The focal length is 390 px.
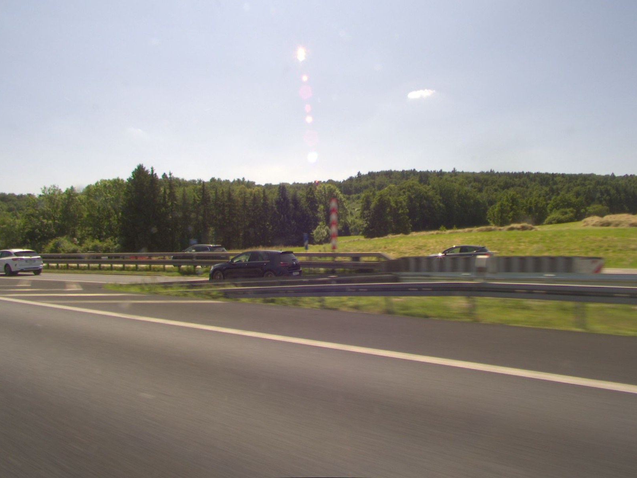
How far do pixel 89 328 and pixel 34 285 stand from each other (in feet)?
41.0

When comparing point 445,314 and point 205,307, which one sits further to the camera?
point 205,307

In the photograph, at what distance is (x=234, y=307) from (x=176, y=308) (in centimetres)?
149

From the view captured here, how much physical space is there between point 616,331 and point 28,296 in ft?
52.4

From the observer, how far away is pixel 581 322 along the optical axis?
295 inches

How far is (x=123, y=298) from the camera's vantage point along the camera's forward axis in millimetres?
12404

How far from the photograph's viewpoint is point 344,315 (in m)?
8.97

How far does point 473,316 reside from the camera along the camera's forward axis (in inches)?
335

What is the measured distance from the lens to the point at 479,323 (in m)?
8.25

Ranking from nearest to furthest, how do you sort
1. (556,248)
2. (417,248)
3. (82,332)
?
(82,332) < (556,248) < (417,248)

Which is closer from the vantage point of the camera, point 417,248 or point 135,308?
point 135,308

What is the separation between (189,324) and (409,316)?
4.90 metres

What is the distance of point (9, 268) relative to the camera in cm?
2490

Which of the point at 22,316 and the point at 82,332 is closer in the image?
the point at 82,332

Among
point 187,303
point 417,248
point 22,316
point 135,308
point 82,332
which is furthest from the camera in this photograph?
point 417,248

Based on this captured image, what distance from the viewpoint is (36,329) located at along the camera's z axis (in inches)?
291

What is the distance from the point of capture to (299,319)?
27.6 feet

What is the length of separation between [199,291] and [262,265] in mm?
3186

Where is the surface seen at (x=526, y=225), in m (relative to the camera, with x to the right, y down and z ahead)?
(22.45, -1.38, 42.03)

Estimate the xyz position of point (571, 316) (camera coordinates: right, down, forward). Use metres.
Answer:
(5.60, 1.66, 8.57)

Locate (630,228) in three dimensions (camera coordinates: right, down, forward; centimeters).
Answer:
(2516, -78, 3142)

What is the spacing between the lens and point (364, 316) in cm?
881

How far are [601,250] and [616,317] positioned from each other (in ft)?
82.1
